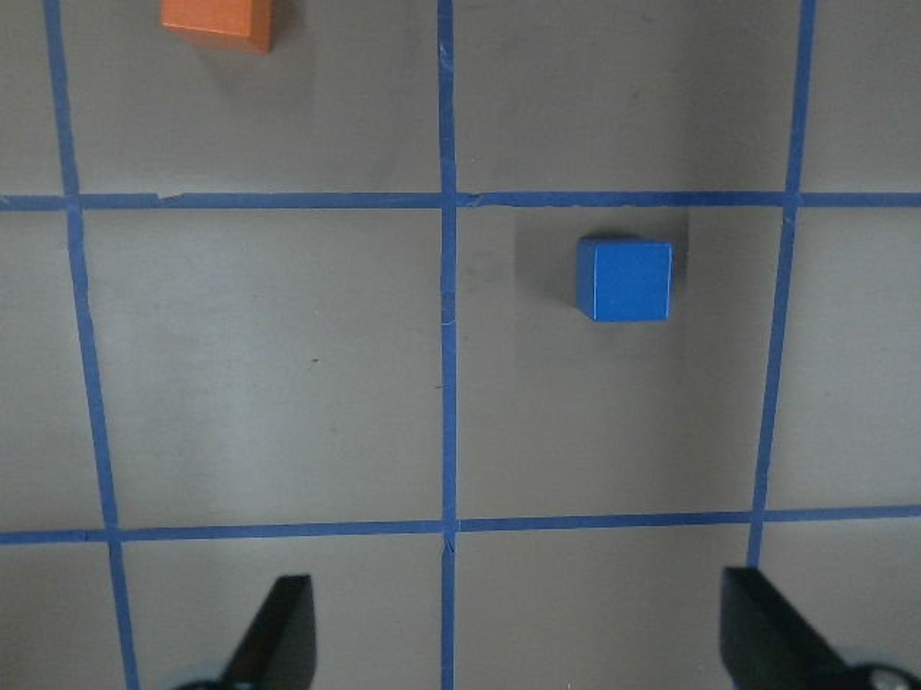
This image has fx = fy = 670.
Measured across, the blue block located at [625, 273] comes to 59 mm.
